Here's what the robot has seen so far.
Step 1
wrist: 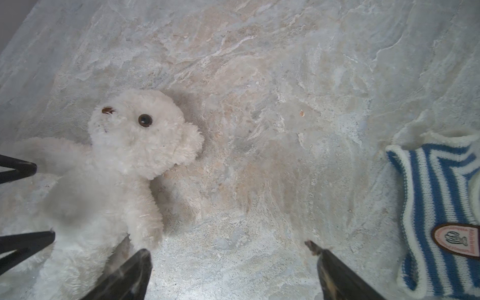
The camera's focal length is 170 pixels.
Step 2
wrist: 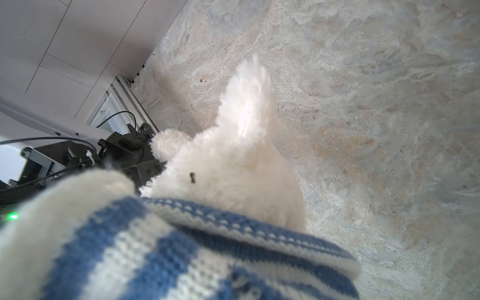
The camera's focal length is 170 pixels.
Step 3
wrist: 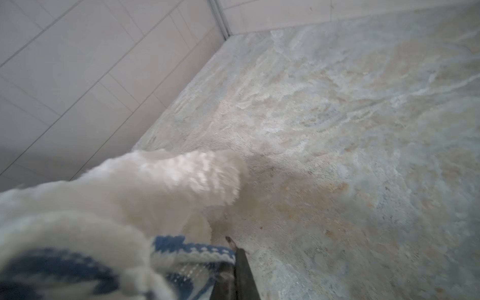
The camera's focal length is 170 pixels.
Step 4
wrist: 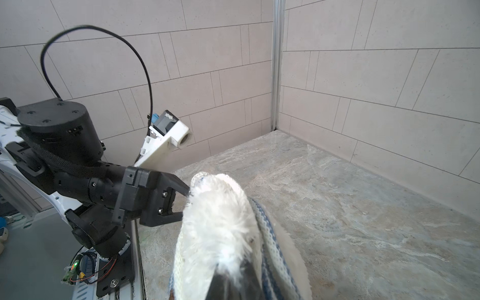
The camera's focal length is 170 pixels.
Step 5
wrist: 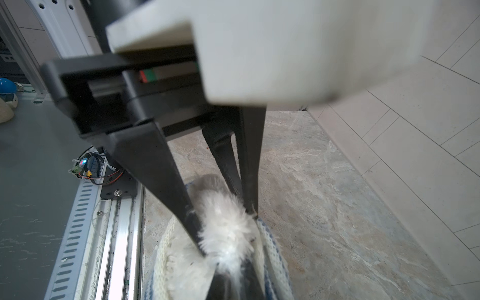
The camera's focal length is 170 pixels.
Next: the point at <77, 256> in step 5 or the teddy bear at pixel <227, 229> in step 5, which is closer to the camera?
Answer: the teddy bear at pixel <227, 229> in step 5
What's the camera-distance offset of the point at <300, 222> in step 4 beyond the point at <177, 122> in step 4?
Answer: approx. 8 inches
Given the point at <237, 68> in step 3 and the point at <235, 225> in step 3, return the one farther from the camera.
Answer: the point at <237, 68> in step 3
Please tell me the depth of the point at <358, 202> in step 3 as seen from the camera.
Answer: approx. 9 inches
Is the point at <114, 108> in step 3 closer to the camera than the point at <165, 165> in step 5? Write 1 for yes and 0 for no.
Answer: 0
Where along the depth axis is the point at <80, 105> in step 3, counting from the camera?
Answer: approx. 19 inches
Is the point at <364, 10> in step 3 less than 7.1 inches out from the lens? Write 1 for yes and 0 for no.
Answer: 0
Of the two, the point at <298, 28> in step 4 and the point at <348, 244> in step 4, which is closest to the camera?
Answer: the point at <348, 244> in step 4
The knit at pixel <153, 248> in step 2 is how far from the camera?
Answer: approx. 2 inches
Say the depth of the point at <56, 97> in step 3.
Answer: approx. 18 inches
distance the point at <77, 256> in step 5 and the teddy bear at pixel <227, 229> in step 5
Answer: approx. 15 inches
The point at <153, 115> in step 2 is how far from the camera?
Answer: approx. 20 inches
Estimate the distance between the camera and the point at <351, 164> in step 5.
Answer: approx. 27 inches
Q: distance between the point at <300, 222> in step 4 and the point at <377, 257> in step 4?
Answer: approx. 6 inches
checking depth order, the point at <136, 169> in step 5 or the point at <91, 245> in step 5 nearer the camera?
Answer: the point at <136, 169> in step 5
